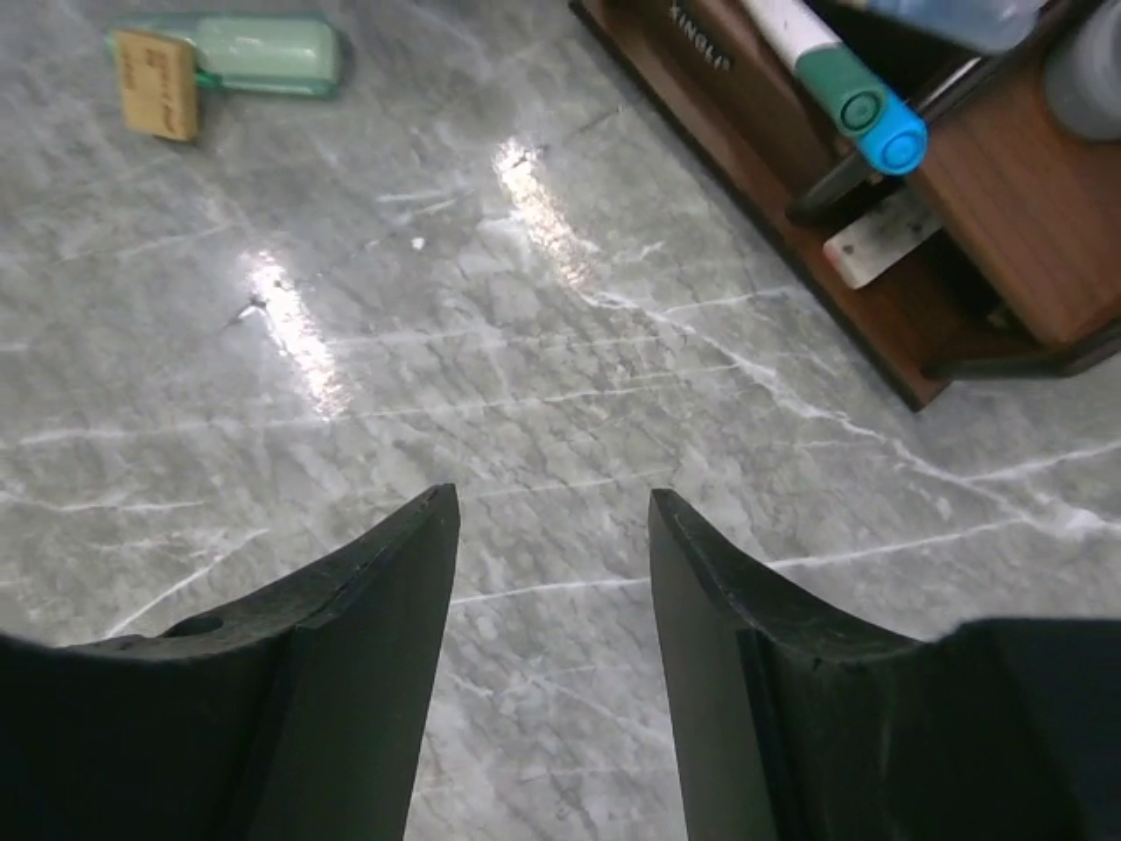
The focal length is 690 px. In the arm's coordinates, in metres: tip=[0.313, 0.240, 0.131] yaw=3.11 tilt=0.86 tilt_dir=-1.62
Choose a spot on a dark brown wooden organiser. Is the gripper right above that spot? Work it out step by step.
Dark brown wooden organiser: at (1009, 293)
Spot straight below the gripper: (559, 461)
Gap right in the image: about 0.122 m
Gap up in the image: about 0.051 m
Image right, in the arm's axes = (cos(yaw), sin(yaw)) = (cos(3.11), sin(3.11)) = (-1.000, 0.032)
Image up, in the arm's axes = (-sin(yaw), cos(yaw)) = (-0.032, -1.000)
Move = gap right * image right + gap up * image up = 0.122 * (-1.000, 0.032) + 0.051 * (-0.032, -1.000) = (-0.124, -0.047) m
Target = tip + move = (0.313, 0.240) + (-0.124, -0.047) = (0.189, 0.193) m
Distance to move = sqrt((-0.124)^2 + (-0.047)^2) = 0.133 m
Lined up (within 0.02 m)? 0.133 >= 0.02, so no
